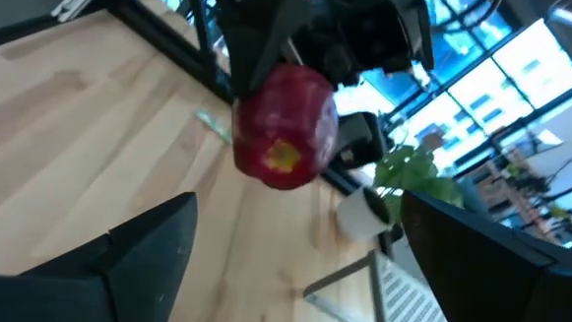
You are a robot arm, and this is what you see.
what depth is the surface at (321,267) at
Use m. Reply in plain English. The distance from the camera to the surface at (321,267) is 0.54 m.
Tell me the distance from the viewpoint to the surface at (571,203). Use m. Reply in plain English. Relative to the camera, the surface at (571,203) sits at a depth of 3.20 m.
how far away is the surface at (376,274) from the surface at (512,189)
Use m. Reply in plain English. The distance from the surface at (512,189) to the surface at (376,274) is 3.67 m.
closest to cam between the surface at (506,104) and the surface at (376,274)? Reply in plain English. In this photo, of the surface at (506,104) and the surface at (376,274), the one closer to the camera is the surface at (376,274).
